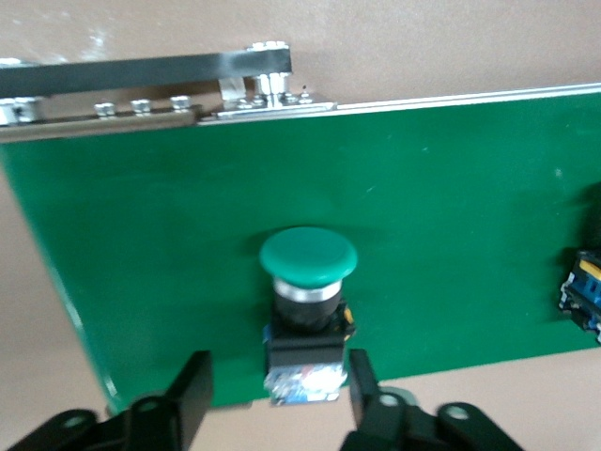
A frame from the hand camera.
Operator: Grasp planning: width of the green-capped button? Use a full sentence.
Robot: To grasp the green-capped button, the gripper must open about 0.040 m.
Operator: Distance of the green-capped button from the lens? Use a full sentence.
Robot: The z-distance from the camera to the green-capped button is 0.149 m.
